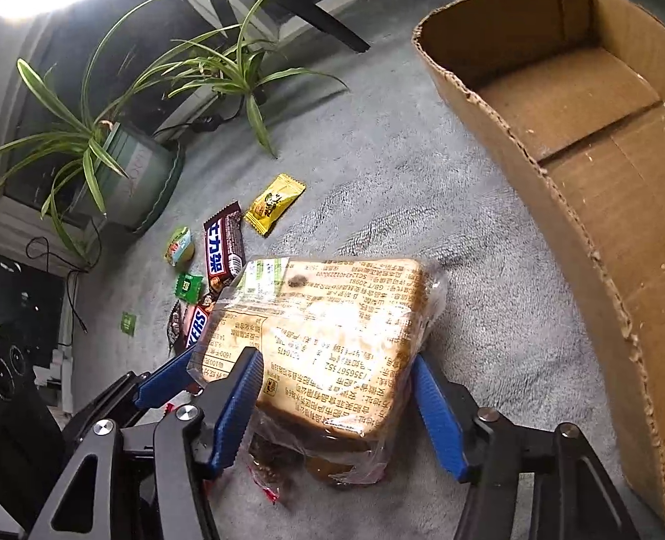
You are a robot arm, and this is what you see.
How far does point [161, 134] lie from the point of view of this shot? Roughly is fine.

42 centimeters

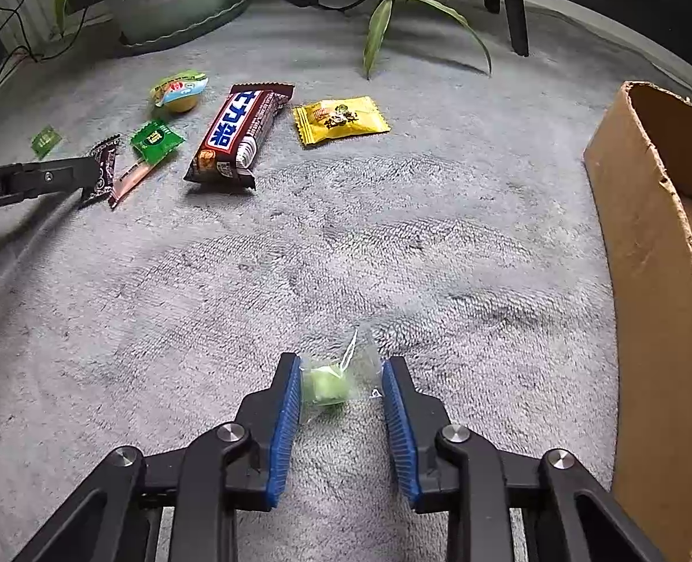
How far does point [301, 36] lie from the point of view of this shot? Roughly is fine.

24 centimeters

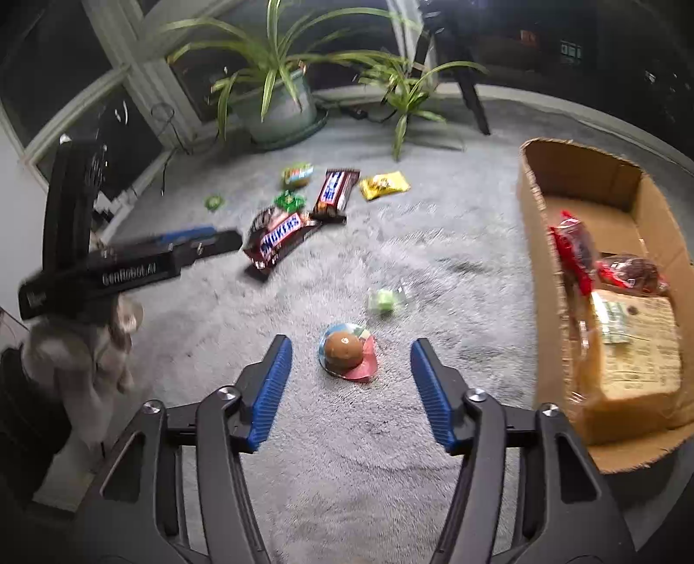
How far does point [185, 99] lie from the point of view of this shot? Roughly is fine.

57 centimeters

